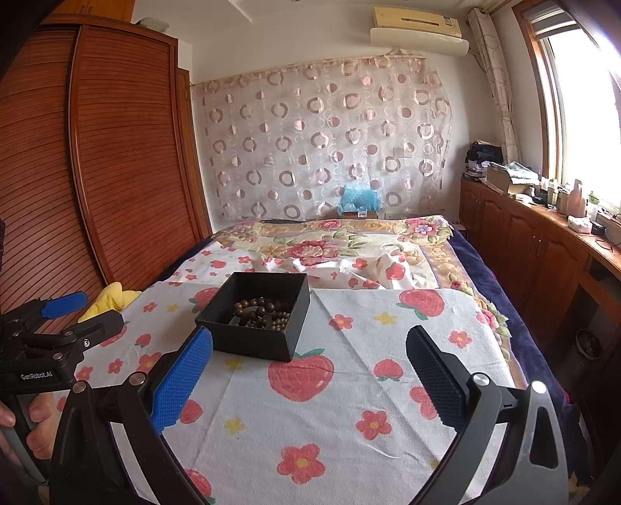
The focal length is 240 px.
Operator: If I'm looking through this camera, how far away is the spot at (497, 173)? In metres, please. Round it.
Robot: That's 1.20 m.
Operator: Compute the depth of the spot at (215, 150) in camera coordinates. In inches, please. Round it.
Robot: It's 79 in away.
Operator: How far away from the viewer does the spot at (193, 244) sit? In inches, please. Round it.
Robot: 53 in or so.
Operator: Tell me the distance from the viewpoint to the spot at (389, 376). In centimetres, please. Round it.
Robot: Around 24 cm.
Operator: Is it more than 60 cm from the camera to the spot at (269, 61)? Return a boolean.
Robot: True
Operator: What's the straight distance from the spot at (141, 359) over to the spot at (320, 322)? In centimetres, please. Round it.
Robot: Around 29 cm.
